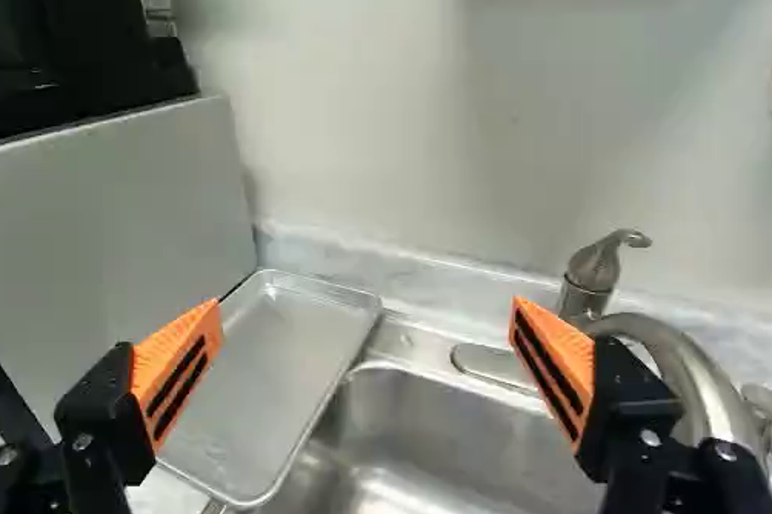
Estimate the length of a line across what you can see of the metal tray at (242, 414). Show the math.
True span ≈ 31.6 cm
Edges: (201, 490), (316, 280)
Apparent span = √((316 − 201)² + (490 − 280)²) = 239 px
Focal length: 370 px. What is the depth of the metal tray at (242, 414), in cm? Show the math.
Distance = focal length × true span / apparent span = 370 × 31.6 / 239 = 48.9 cm
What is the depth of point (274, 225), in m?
0.64
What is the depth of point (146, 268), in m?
0.42
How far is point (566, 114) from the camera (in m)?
0.42
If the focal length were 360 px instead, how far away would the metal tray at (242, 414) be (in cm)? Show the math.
Distance = focal length × true span / apparent span = 360 × 31.6 / 239 = 47.6 cm
